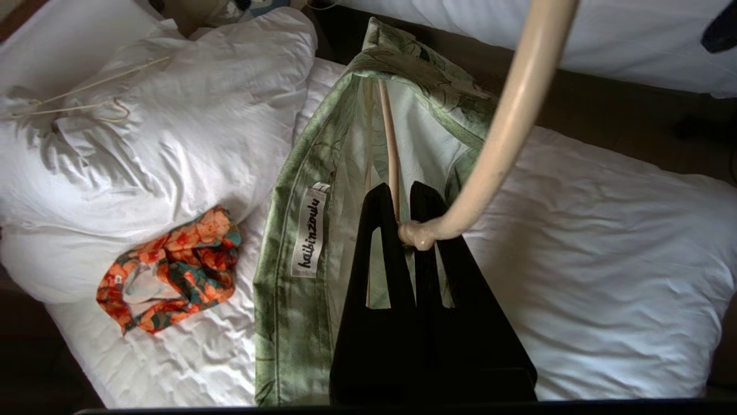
Question: Judging by the image, how wide do you think the orange patterned garment near (167, 277) is?
Answer: Best guess: 22.6 centimetres.

Question: Tell me the distance from the viewpoint to the orange patterned garment near (167, 277).
Answer: Depth: 91.9 centimetres.

Question: What's the camera's distance to the pillows near (144, 126)?
Answer: Maybe 90.6 centimetres.

